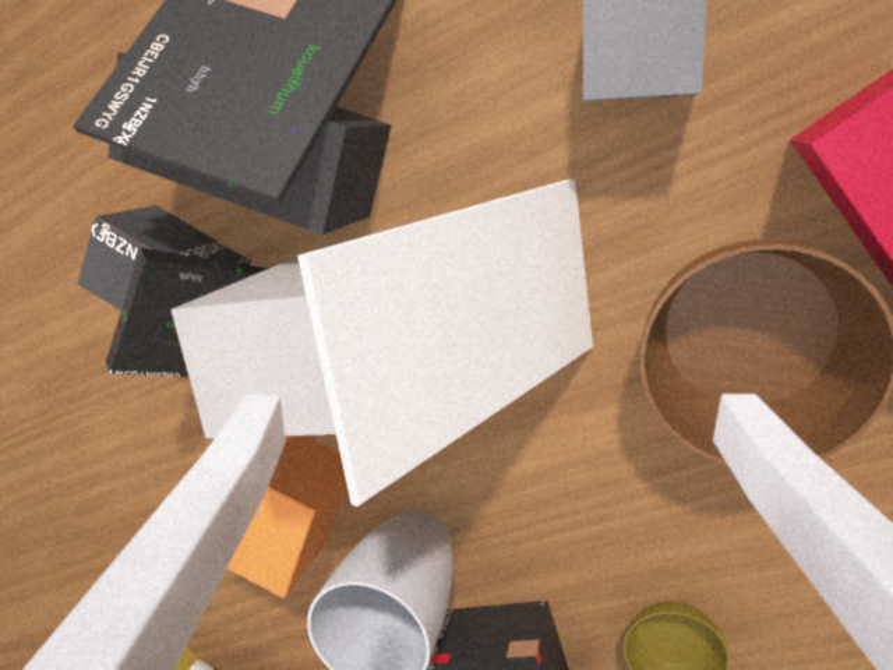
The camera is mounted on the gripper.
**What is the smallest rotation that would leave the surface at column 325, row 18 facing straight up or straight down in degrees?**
42°

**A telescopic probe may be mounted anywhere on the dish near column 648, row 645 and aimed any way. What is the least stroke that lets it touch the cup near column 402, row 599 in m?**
0.101 m

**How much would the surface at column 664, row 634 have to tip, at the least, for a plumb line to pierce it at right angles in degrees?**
0°

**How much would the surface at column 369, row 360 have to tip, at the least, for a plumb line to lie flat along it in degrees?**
23°

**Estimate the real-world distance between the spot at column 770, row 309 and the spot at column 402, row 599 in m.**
0.228 m

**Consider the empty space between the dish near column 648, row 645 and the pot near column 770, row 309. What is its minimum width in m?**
0.107 m

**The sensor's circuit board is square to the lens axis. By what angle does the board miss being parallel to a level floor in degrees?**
23°

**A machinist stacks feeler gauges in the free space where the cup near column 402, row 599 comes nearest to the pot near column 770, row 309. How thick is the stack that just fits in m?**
0.147 m

